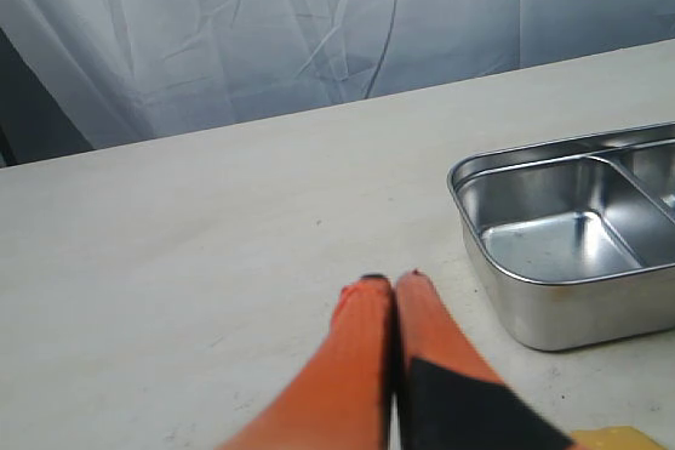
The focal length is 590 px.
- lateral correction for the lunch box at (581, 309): right
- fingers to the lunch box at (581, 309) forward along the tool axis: 17.3 cm
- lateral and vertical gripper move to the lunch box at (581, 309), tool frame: right 10.3 cm; down 11.6 cm
